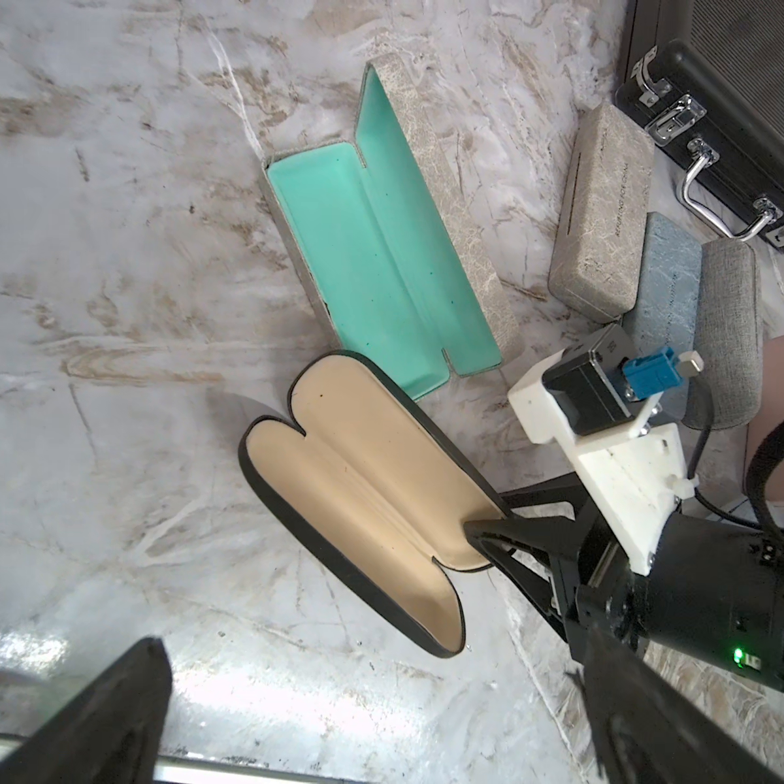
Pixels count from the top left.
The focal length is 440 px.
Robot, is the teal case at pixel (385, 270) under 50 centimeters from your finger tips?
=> Yes
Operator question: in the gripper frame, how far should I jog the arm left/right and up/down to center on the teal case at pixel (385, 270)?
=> 0.7 centimeters right; 3.2 centimeters up
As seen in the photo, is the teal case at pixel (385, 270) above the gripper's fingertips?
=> Yes
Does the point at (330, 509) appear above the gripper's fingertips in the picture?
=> Yes
